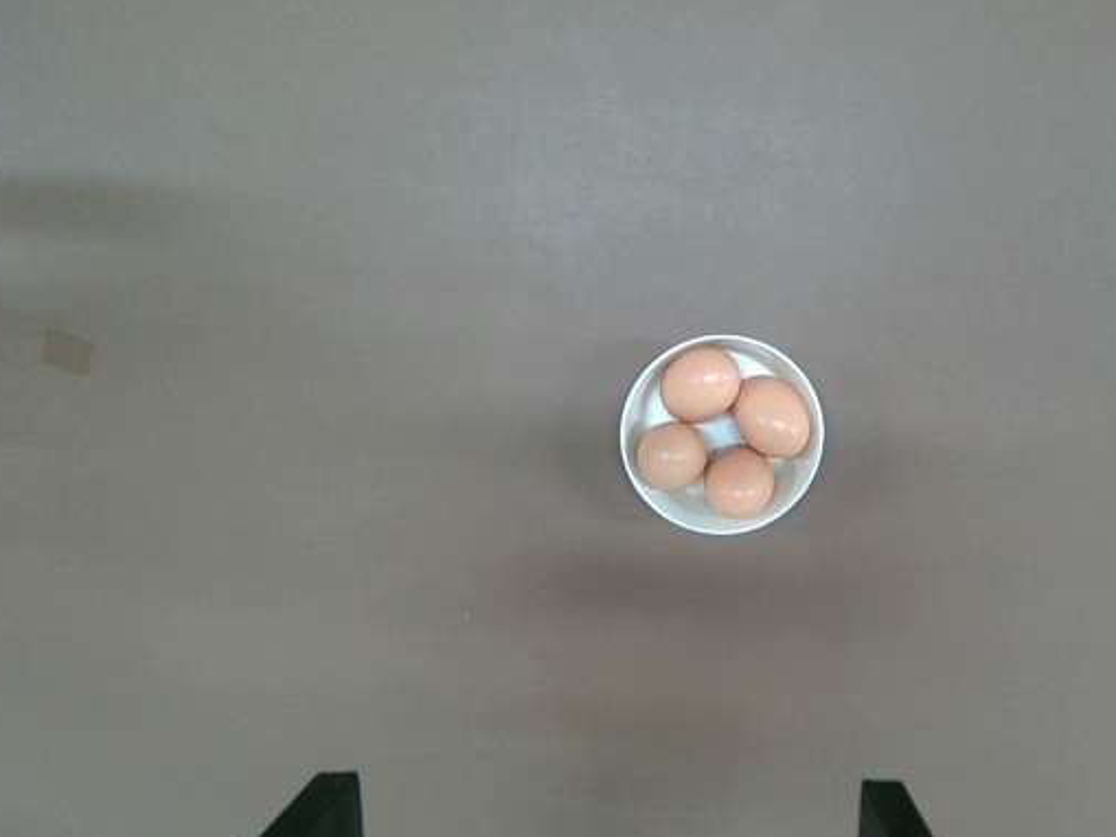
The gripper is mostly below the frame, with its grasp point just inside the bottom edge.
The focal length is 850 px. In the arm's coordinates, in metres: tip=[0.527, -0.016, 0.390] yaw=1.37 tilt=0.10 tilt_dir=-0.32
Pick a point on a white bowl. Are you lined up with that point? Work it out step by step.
White bowl: at (685, 507)
Where the gripper would land: (656, 465)
Error right in the picture ≈ 0.016 m
Error up in the picture ≈ -0.028 m
Picture right, in the arm's axes = (cos(yaw), sin(yaw)) = (cos(1.37), sin(1.37)) = (0.199, 0.980)
Picture up, in the arm's axes = (-sin(yaw), cos(yaw)) = (-0.980, 0.199)
Move = error right * picture right + error up * picture up = 0.016 * (0.199, 0.980) + (-0.028) * (-0.980, 0.199) = (0.031, 0.010) m
Goal = tip + move = (0.527, -0.016) + (0.031, 0.010) = (0.558, -0.006) m
Length of the move = sqrt(0.031^2 + 0.010^2) = 0.033 m
Lined up (within 0.02 m)? 0.033 >= 0.02, so no
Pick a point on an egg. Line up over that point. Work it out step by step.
Egg: at (700, 384)
Where the gripper would land: (656, 465)
Error right in the picture ≈ 0.026 m
Error up in the picture ≈ 0.046 m
Picture right, in the arm's axes = (cos(yaw), sin(yaw)) = (cos(1.37), sin(1.37)) = (0.199, 0.980)
Picture up, in the arm's axes = (-sin(yaw), cos(yaw)) = (-0.980, 0.199)
Move = error right * picture right + error up * picture up = 0.026 * (0.199, 0.980) + 0.046 * (-0.980, 0.199) = (-0.040, 0.035) m
Goal = tip + move = (0.527, -0.016) + (-0.040, 0.035) = (0.487, 0.019) m
Length of the move = sqrt((-0.040)^2 + 0.035^2) = 0.053 m
Lined up before moving (within 0.02 m)? 0.053 >= 0.02, so no
